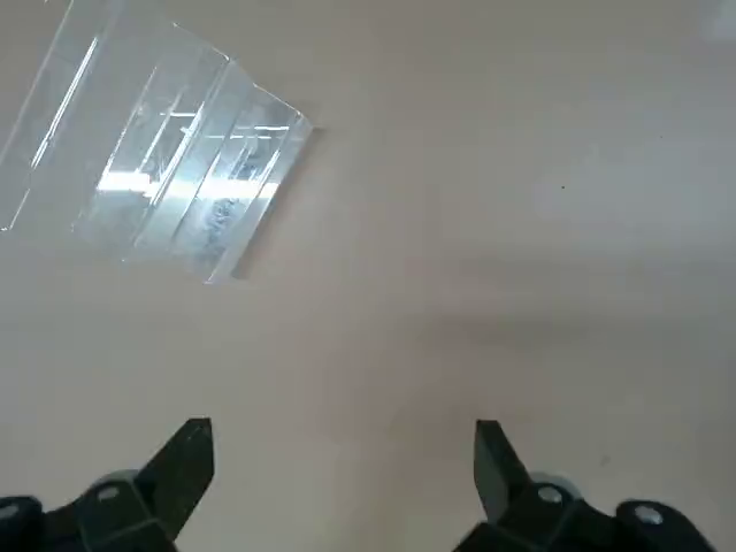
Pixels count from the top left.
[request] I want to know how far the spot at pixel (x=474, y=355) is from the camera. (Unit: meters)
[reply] 0.620 m
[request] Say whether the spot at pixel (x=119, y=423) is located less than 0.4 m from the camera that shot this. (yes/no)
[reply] no
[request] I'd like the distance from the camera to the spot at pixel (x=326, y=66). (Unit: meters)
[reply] 0.575 m
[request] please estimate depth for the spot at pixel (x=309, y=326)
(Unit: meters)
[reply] 0.621 m
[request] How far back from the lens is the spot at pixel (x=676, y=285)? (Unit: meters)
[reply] 0.599 m
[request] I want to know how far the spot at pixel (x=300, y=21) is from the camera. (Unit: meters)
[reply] 0.569 m
